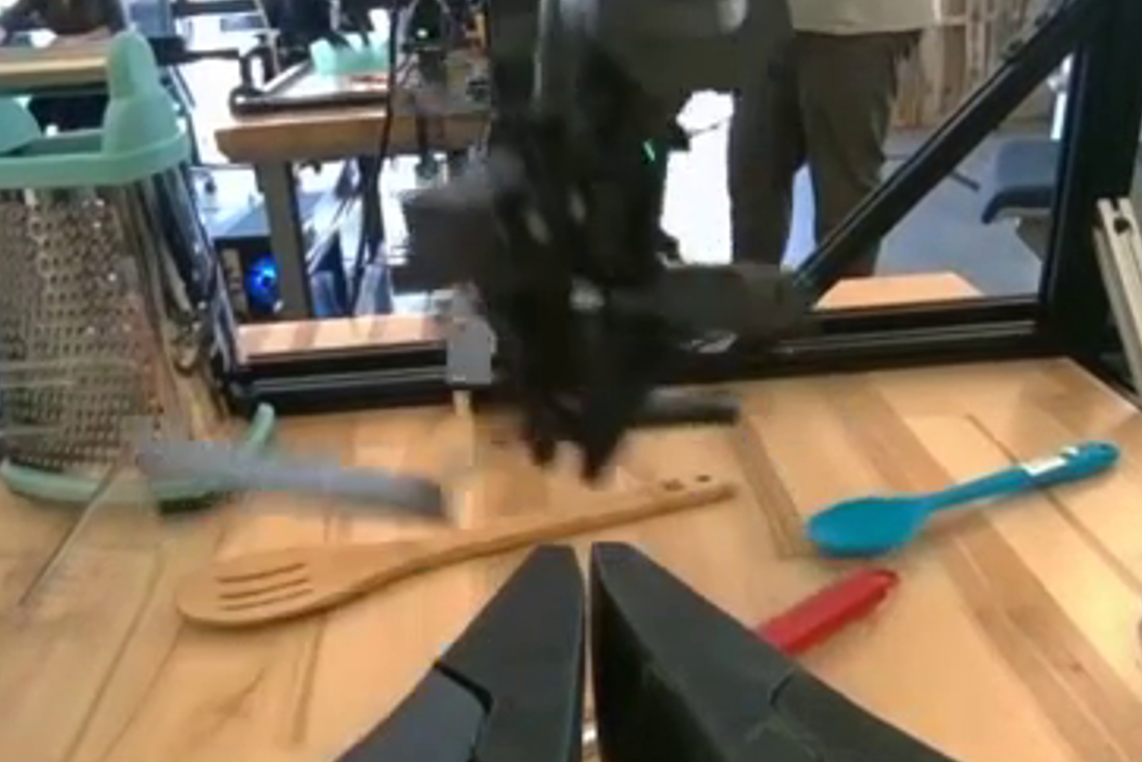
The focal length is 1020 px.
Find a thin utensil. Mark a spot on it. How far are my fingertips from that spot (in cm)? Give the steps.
Where the fingertips would meet: pixel (592, 591), depth ≈ 11.0 cm
Thin utensil: pixel (256, 590), depth ≈ 50.8 cm
Ahead = object depth - fingertip depth = 50.8 - 11.0 = 39.8 cm
Right of the fingertips ≈ -13.0 cm
Down from the fingertips ≈ 6.9 cm
Distance = √(ahead² + right² + down²) = √(39.8² + (-13.0)² + 6.9²) = 42.4 cm
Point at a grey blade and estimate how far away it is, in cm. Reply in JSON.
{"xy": [215, 464], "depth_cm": 59.3}
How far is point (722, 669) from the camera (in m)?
0.074
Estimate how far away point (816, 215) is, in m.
1.980
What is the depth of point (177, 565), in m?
0.542
